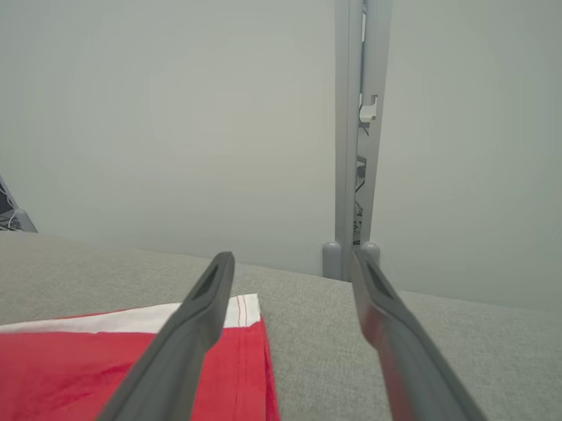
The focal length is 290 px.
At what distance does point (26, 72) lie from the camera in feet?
2.09

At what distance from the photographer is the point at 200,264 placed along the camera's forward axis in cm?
34.0

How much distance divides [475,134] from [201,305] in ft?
1.55

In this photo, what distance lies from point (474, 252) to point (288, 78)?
431mm

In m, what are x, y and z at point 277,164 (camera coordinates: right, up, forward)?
(-0.007, 0.084, 0.540)

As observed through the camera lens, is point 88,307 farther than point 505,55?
No

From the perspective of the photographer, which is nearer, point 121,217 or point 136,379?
point 136,379

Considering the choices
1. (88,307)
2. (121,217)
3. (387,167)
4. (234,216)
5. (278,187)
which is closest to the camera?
(88,307)

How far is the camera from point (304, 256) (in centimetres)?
61.5

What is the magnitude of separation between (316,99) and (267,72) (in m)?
0.09

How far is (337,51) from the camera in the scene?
429 mm

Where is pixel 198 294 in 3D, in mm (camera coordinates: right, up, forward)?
(-24, -25, 83)

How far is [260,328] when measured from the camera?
212mm

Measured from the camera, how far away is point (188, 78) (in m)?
0.52

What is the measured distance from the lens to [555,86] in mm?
356

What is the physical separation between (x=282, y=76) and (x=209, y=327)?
46.1 cm

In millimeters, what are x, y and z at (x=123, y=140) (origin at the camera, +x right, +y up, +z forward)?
(-338, 150, 634)

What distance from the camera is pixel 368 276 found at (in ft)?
0.30

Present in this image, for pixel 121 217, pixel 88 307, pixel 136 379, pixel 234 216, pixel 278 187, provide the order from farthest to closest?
pixel 121 217 > pixel 234 216 > pixel 278 187 > pixel 88 307 > pixel 136 379

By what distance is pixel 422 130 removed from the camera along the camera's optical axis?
0.44 metres

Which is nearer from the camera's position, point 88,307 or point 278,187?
point 88,307

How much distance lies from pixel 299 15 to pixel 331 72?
8.8cm

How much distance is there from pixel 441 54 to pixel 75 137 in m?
0.74
